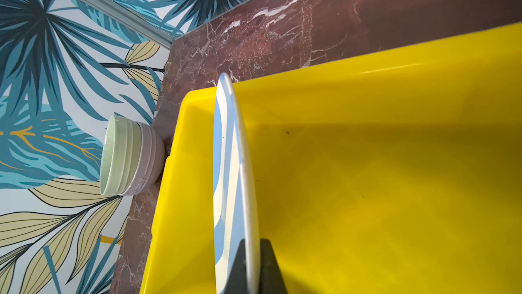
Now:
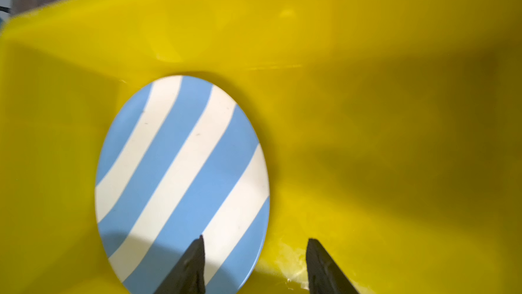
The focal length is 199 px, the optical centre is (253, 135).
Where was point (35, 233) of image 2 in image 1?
[183, 237]
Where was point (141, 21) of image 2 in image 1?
[282, 98]
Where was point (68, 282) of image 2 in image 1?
[195, 281]
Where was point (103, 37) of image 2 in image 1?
[247, 104]
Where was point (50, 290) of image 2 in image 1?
[185, 283]
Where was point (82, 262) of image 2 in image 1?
[204, 267]
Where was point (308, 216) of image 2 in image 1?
[429, 282]
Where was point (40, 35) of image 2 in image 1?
[207, 102]
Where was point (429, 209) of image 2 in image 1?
out of view
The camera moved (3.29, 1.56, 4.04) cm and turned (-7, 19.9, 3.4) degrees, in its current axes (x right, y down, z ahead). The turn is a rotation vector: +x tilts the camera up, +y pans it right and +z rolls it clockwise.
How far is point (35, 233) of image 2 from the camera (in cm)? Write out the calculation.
Match in image 1: (183, 237)
Lens distortion: small, but non-square pixels can throw off triangulation
Depth ~ 17.8 cm
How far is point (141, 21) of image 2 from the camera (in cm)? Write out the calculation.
Match in image 1: (282, 98)
Lens distortion: small, but non-square pixels can throw off triangulation
Depth ~ 12.1 cm
